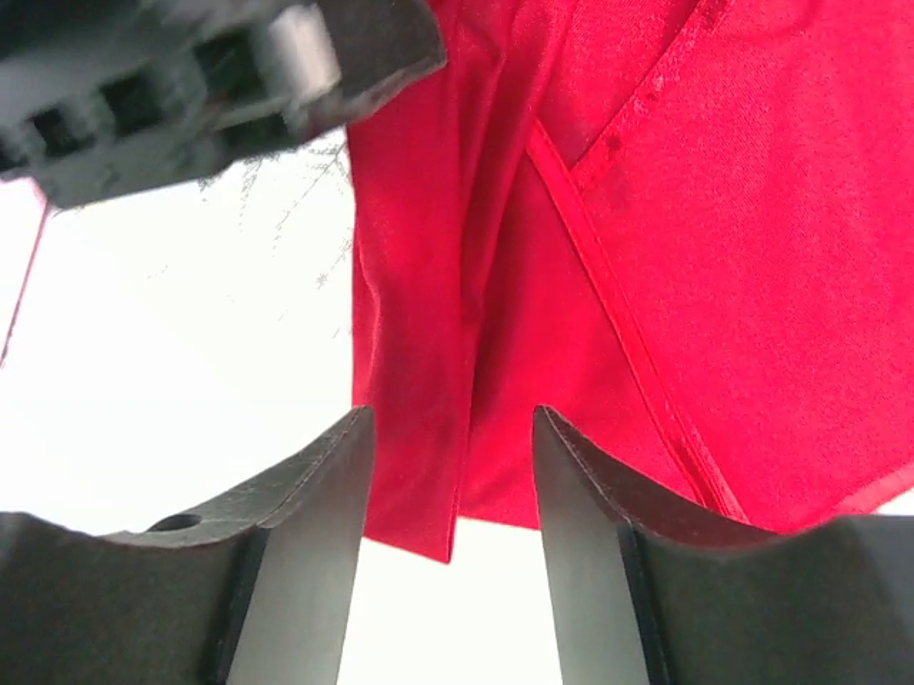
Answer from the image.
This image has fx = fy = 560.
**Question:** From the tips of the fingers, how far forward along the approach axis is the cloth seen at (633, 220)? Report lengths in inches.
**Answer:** 2.4

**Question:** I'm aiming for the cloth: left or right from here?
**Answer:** right

